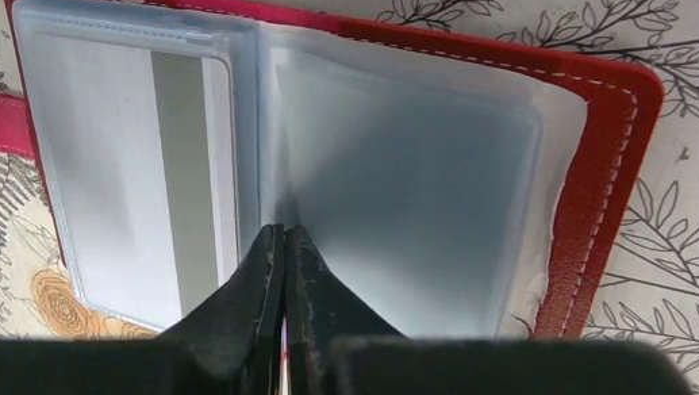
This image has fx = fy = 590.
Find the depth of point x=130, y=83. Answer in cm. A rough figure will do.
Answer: Looks like 13 cm.
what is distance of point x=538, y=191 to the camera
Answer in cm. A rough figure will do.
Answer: The depth is 11 cm.
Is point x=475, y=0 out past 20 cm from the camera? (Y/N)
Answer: N.
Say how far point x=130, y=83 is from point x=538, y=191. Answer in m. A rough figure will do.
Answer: roughly 0.09 m
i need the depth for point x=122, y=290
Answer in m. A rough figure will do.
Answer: Its depth is about 0.17 m.
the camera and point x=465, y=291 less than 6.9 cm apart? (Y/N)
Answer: N.
